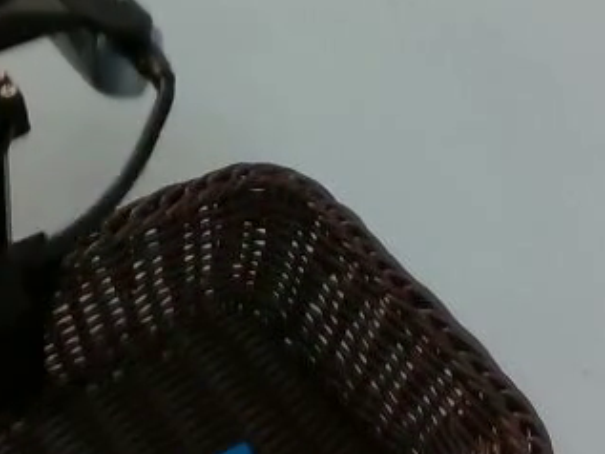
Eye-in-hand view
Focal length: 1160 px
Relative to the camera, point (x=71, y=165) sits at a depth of 575 mm.
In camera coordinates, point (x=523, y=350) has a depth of 537 mm.
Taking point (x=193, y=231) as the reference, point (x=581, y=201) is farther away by 106 mm.
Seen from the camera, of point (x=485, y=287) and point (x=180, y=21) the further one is point (x=180, y=21).
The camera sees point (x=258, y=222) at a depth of 508 mm.
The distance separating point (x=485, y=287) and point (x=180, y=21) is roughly 230 mm.
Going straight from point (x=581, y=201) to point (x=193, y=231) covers 213 mm.
